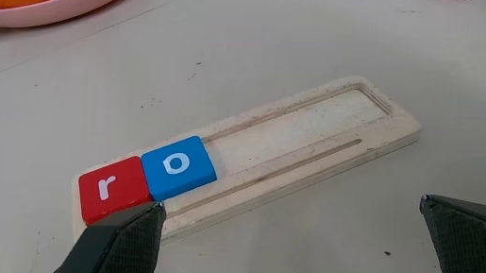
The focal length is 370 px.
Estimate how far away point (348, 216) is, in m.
0.16
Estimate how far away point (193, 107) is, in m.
0.22
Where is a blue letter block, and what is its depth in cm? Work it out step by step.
Pixel: (178, 167)
Endpoints: (146, 179), (209, 156)
Size in pixels = sqrt((209 - 146)**2 + (179 - 156)**2) = 67 px
Real size ~ 3.1 cm
Depth = focal length * real size / size in pixels = 370 * 3.1 / 67 = 17.1 cm
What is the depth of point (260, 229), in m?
0.16
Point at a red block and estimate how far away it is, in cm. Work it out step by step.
Pixel: (113, 188)
Endpoints: (80, 201), (144, 178)
Size in pixels = sqrt((144 - 80)**2 + (201 - 178)**2) = 68 px
Real size ~ 3.1 cm
Depth = focal length * real size / size in pixels = 370 * 3.1 / 68 = 16.9 cm
